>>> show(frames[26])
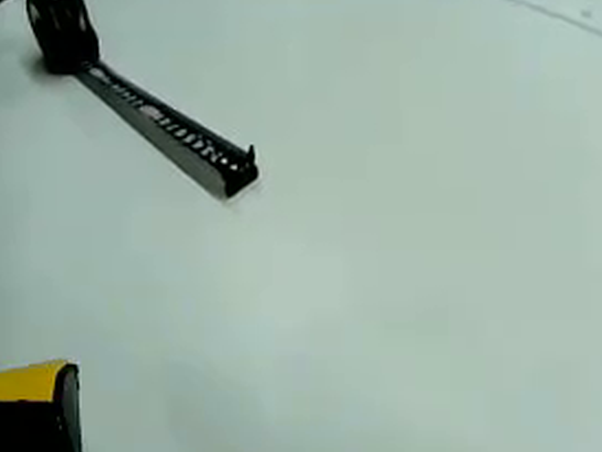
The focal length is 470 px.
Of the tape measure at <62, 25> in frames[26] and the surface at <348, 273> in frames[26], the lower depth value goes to the surface at <348, 273> in frames[26].
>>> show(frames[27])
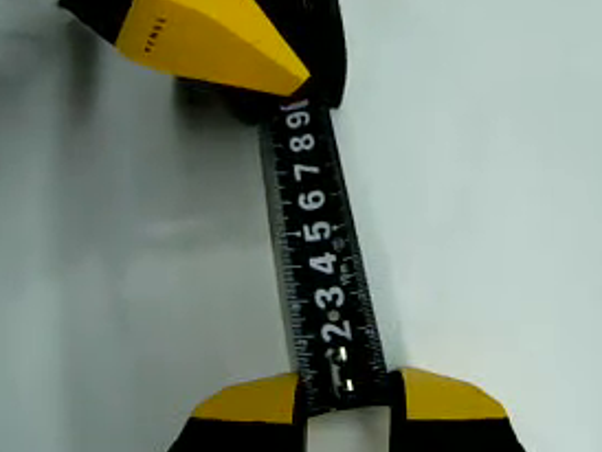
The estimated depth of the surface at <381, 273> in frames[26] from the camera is 0.228m.
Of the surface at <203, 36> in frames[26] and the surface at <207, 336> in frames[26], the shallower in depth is the surface at <207, 336> in frames[26].
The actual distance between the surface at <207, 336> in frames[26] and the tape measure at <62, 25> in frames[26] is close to 0.320m.
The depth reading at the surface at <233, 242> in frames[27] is 0.158m.
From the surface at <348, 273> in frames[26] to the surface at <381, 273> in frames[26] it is 0.016m.
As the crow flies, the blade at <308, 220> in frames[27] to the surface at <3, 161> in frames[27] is 0.163m.
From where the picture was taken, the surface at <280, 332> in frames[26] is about 0.212m away.
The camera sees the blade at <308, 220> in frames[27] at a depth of 0.125m.
